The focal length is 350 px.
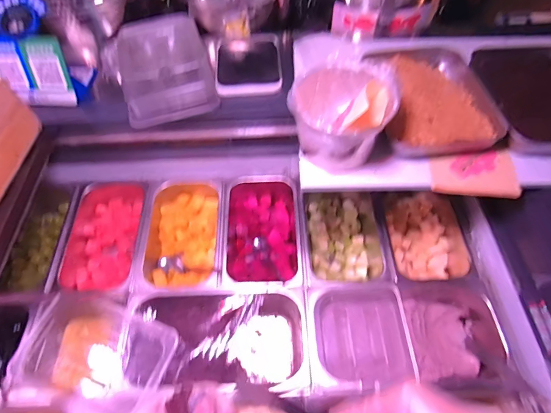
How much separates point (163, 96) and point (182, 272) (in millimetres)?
361

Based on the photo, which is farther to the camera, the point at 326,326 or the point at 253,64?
the point at 253,64

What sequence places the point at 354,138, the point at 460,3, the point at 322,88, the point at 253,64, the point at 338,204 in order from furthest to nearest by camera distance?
the point at 460,3 → the point at 338,204 → the point at 253,64 → the point at 322,88 → the point at 354,138

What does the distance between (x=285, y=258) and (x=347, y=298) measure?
0.170m

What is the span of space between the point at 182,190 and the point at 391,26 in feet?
2.031

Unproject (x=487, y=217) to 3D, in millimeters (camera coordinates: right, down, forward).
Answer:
(399, 21, 680)

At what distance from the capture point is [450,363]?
650 mm

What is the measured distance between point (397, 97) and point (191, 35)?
445 millimetres

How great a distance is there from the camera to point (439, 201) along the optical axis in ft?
2.658

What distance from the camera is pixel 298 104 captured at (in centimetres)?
52.5

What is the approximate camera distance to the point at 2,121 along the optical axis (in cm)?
58.6

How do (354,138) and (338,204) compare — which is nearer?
(354,138)

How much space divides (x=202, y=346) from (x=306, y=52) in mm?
624

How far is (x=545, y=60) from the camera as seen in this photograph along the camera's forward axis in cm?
71.5

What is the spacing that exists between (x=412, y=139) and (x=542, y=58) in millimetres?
357

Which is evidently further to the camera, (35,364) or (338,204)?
(338,204)

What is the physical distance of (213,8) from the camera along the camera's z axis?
0.834 meters

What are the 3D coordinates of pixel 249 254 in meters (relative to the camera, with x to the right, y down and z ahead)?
(-0.058, 0.108, 0.794)

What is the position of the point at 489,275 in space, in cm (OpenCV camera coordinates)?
(39.7, 12.8, 67.3)

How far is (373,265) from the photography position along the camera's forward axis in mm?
757

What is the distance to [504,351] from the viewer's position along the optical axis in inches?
23.84

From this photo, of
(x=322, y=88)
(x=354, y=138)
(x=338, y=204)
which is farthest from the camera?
(x=338, y=204)

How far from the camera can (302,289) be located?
25.96 inches
